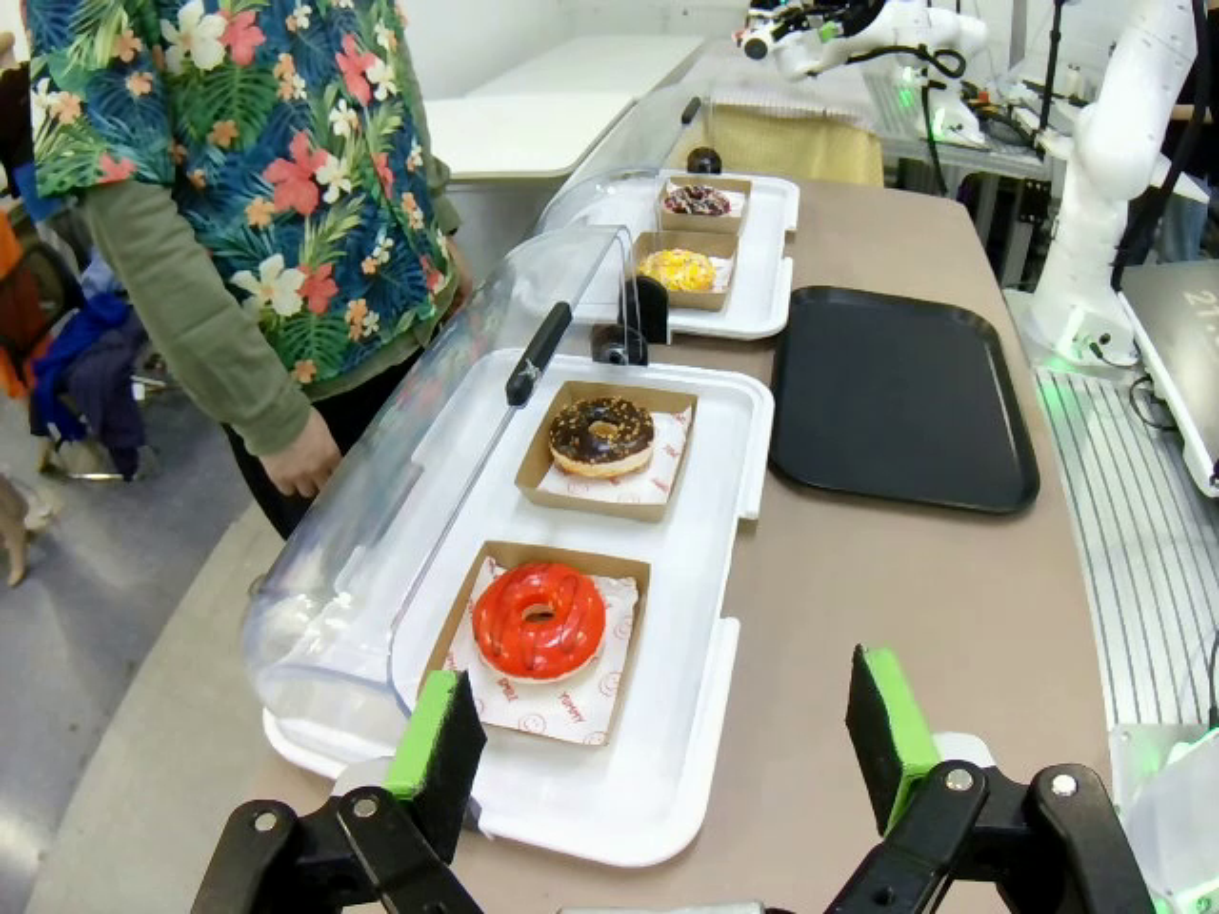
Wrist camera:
Operator: Suppose a robot drags the black tray near x=896, y=398 a little to the right. Relative to the image, is that toward the centre or away from the centre?
Robot: away from the centre
Operator: If the photo were a map with north at the top, would the chocolate donut near x=602, y=437 be south of the red-glazed donut near x=539, y=619?
Robot: no
